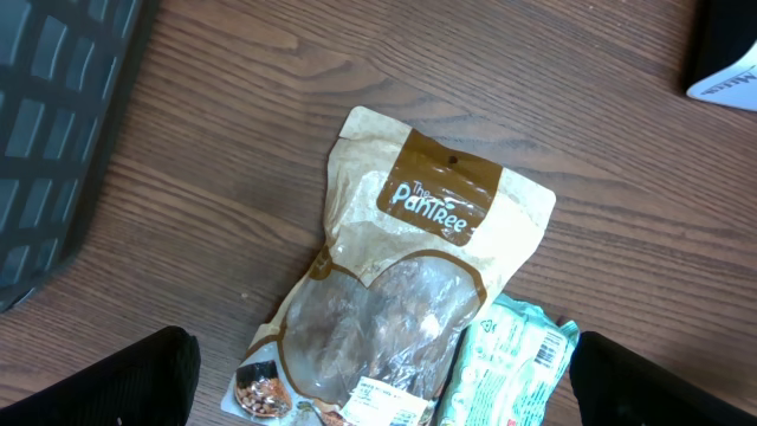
Can you tell me which way the gripper should slide sideways to line up with the teal packet?
right
to avoid bumping into the Pantree pouch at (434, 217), should the gripper go left or right?
left
Moving 290 mm along the pointing direction, do the gripper's fingertips overshoot the Pantree pouch? Yes or no?
yes
Up or down: which image direction moves the gripper away from the teal packet?
up
To land on the Pantree pouch, should the teal packet move up or down on screen?
up
